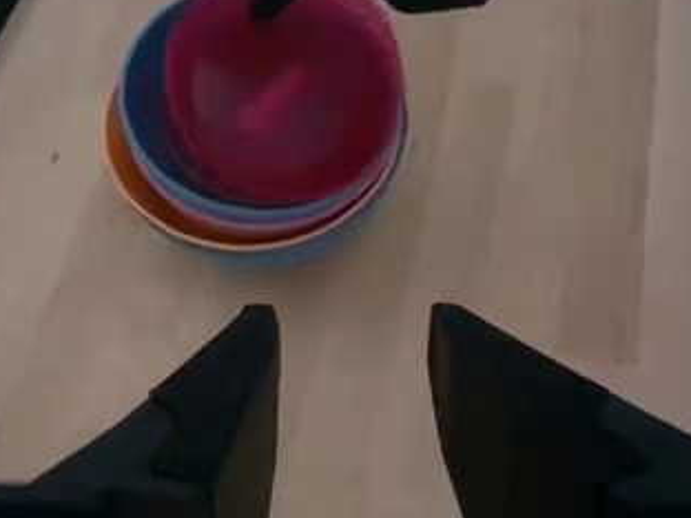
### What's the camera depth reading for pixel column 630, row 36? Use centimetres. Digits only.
51

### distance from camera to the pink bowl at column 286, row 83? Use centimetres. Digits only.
38

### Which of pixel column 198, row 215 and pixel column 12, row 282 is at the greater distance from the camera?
pixel column 12, row 282

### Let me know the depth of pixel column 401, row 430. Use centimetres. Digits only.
41

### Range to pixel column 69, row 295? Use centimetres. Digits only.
45

